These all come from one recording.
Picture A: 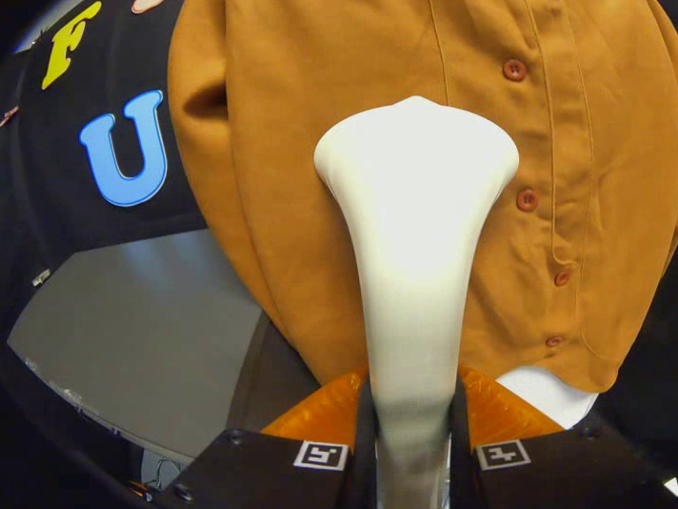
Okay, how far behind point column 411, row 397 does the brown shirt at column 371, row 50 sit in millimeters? 40 mm.
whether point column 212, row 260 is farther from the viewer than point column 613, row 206 Yes.
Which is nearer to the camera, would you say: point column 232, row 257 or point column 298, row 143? Point column 298, row 143.
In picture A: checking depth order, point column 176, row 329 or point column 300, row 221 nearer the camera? Point column 300, row 221.
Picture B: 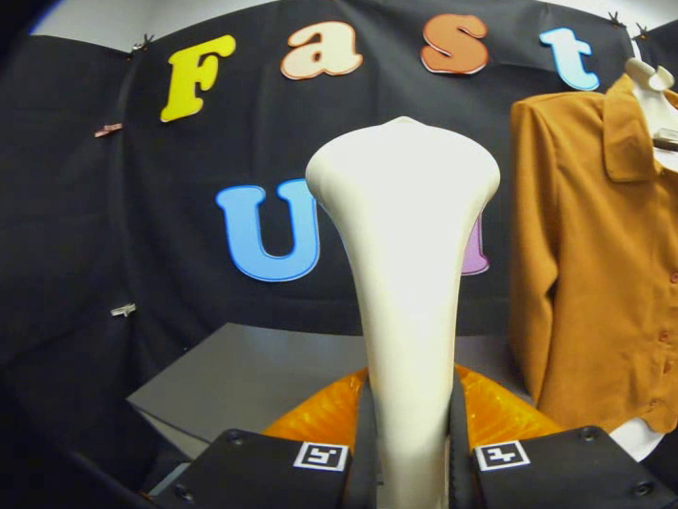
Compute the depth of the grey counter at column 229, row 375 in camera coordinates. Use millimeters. 405 mm.
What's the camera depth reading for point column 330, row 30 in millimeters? 701 mm.
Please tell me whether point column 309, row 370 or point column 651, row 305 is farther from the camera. Point column 309, row 370.
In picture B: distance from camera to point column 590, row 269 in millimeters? 248 mm.
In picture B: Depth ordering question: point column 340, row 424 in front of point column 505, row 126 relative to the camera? Yes.
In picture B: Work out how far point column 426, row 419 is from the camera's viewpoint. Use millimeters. 101 mm.
